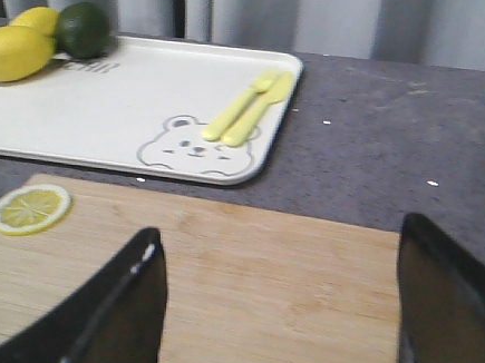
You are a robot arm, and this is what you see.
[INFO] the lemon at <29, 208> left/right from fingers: left: 7.9in
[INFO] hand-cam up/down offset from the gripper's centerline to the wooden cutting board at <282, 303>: down: 7.1in
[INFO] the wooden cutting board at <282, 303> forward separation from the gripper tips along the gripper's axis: 8.1in
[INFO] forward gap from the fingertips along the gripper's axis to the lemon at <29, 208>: 11.3in
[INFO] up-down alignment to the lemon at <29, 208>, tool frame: down: 6.2in
